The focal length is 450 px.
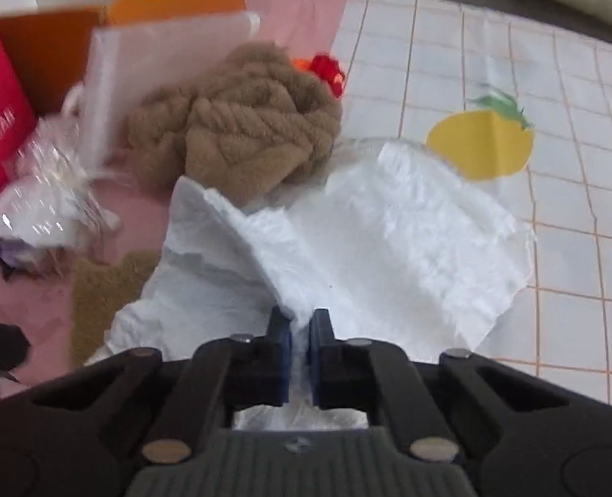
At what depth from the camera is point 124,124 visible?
26.4 centimetres

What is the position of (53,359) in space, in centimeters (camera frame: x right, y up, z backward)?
(-14.1, -6.5, -22.5)

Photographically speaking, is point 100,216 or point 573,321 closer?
point 573,321

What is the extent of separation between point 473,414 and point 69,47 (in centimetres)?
28.4

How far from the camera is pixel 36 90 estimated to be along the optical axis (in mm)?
271

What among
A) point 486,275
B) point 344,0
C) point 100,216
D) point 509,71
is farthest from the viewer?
point 344,0

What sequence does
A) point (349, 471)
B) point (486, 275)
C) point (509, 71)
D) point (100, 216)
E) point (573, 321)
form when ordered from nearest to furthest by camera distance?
point (349, 471) → point (486, 275) → point (573, 321) → point (100, 216) → point (509, 71)

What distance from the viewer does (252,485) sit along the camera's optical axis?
50mm

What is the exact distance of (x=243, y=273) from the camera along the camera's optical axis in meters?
0.14

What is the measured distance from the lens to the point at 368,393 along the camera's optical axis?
3.49 inches

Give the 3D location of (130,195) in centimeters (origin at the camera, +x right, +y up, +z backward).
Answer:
(-11.7, 3.4, -28.8)

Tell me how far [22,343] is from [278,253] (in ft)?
0.33

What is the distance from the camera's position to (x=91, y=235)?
249mm

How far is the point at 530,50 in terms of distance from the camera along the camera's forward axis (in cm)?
37.3

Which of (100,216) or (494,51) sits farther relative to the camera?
(494,51)

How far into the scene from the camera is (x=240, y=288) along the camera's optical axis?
138 millimetres

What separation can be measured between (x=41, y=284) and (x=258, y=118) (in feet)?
0.55

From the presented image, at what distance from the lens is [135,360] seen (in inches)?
3.31

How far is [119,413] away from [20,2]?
22.52 inches

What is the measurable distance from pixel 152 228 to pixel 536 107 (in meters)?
0.31

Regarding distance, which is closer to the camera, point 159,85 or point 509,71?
point 159,85

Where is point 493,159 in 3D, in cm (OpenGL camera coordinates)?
(13.3, 6.1, -30.1)

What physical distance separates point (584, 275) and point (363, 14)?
316 millimetres
